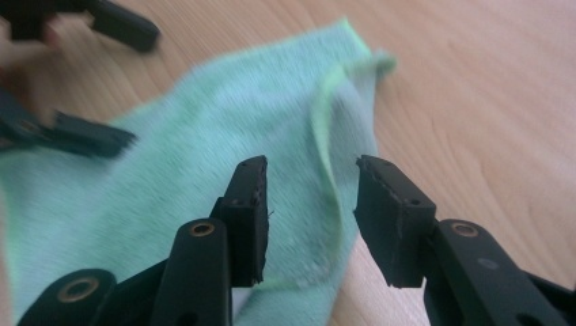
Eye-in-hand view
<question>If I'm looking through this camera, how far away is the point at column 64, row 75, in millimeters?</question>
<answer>210mm.</answer>
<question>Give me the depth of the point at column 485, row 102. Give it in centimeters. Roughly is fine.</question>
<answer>18cm.</answer>
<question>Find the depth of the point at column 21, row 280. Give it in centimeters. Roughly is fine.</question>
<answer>14cm.</answer>
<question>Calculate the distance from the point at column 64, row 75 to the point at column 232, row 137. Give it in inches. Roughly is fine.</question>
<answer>6in.</answer>
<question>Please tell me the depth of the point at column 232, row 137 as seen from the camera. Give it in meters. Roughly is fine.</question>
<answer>0.18m.</answer>
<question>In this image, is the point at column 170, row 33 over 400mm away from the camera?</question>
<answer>No.</answer>
